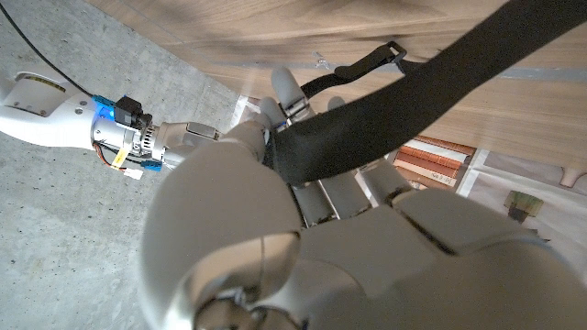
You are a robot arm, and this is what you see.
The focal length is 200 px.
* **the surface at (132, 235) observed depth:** 77.1 centimetres
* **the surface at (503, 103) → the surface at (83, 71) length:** 92.7 centimetres
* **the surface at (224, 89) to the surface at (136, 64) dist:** 30.7 centimetres
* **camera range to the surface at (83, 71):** 58.2 centimetres
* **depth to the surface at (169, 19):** 42.9 centimetres
